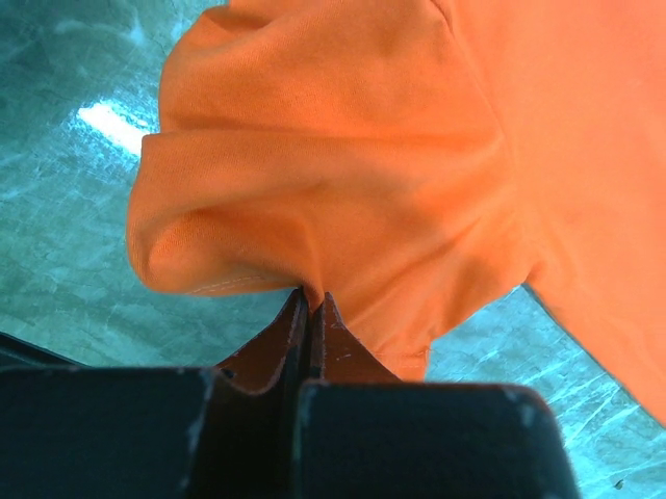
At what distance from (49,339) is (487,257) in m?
0.184

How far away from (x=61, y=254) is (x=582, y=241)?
0.752ft

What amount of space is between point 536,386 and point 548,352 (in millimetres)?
24

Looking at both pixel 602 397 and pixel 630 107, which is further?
pixel 602 397

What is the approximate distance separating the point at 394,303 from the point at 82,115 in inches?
5.30

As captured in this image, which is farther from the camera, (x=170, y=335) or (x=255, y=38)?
(x=170, y=335)

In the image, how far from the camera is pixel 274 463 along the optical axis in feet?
0.205

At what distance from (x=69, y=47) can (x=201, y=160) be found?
5.0cm

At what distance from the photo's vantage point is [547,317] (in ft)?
0.717

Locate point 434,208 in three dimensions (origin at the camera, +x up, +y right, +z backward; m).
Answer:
(0.018, 0.042, -0.166)

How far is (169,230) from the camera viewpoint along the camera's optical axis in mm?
139

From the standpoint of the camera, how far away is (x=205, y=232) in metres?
0.142

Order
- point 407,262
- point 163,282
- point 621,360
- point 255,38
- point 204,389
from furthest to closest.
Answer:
point 621,360, point 407,262, point 163,282, point 255,38, point 204,389

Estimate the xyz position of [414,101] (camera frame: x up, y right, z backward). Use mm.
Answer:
(56, 31, -150)

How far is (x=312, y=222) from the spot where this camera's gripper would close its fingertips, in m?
0.030

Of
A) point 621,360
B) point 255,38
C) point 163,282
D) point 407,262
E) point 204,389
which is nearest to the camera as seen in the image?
point 204,389

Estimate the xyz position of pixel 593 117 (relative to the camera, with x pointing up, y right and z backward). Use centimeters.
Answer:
(5.9, 11.4, -17.5)

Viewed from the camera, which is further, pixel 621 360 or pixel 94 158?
pixel 621 360

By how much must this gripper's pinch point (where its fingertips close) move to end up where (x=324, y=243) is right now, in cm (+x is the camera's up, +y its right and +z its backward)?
(2.1, 0.3, -1.1)

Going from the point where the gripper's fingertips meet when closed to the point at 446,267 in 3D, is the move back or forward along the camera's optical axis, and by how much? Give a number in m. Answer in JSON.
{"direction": "forward", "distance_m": 0.031}

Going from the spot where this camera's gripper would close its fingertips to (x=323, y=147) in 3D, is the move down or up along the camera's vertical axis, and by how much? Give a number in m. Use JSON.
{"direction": "up", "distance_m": 0.055}

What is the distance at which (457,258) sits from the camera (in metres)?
0.181

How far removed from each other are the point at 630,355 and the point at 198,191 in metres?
0.266

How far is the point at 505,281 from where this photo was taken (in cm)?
18.5

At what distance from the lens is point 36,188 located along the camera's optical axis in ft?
0.440

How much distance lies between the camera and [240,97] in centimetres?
13.4

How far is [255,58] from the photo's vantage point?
0.424 ft
